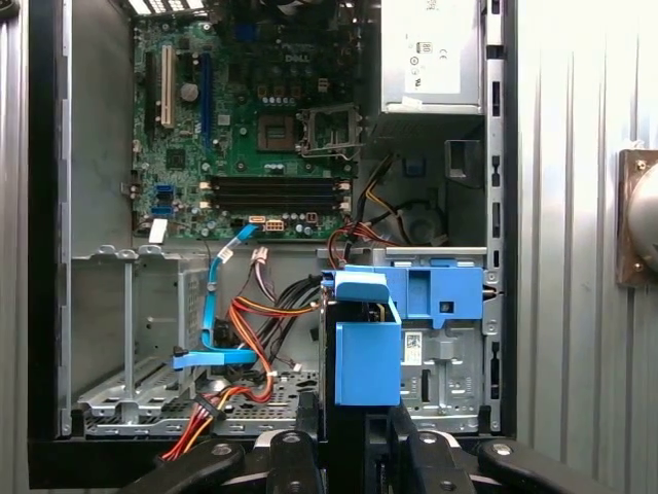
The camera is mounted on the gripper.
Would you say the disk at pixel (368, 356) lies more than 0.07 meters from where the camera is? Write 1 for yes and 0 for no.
1
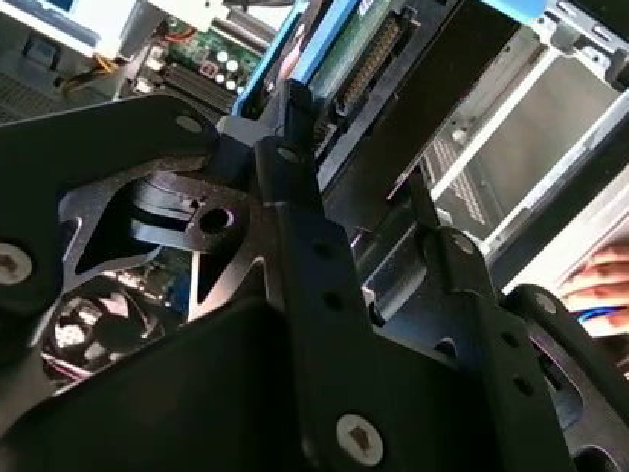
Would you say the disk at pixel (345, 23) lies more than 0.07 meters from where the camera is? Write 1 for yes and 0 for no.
1
